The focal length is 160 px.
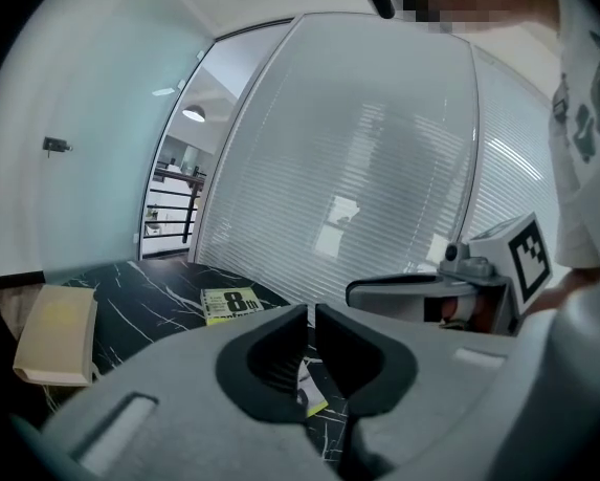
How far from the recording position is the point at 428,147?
42.9 centimetres

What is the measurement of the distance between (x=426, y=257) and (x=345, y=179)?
42.9cm

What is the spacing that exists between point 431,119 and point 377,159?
311mm

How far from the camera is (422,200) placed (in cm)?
46.8

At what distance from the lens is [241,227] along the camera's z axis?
0.712 m

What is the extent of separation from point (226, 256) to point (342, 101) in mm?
890

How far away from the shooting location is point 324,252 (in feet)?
1.983

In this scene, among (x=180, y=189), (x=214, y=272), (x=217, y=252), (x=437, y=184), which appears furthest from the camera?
(x=180, y=189)

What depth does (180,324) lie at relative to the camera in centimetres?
33.7

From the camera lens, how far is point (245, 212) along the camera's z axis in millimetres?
697

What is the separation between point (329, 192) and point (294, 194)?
14.0 centimetres

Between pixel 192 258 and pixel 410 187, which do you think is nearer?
pixel 410 187

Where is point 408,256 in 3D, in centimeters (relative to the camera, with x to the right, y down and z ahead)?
(40.0, 6.3, 50.5)

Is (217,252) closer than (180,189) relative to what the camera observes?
Yes

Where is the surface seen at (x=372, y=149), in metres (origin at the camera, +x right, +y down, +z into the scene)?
(0.270, -0.345, 0.503)

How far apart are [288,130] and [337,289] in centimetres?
70.3

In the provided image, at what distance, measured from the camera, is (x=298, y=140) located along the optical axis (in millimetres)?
587

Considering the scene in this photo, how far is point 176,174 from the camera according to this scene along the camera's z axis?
150.1cm

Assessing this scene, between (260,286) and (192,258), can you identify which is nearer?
(260,286)

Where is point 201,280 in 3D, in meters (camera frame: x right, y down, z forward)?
(-0.366, 0.151, 0.537)

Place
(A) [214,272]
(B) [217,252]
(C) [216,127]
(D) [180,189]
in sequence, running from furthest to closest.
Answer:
(C) [216,127] → (D) [180,189] → (B) [217,252] → (A) [214,272]

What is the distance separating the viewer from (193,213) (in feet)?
6.554

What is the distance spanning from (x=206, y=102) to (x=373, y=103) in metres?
3.636
